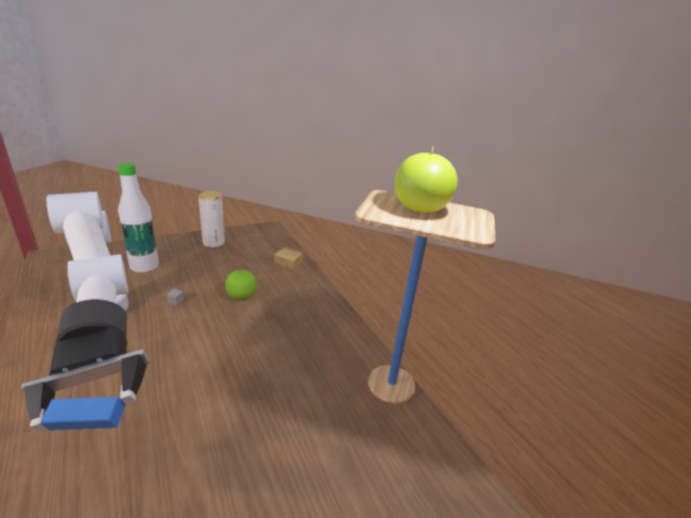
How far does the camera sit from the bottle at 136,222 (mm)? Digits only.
829
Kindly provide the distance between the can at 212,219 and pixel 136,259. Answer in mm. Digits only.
190
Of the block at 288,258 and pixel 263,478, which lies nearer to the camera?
pixel 263,478
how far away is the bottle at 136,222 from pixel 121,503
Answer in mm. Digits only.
539
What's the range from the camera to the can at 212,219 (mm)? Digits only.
966
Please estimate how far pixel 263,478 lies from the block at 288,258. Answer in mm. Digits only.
522
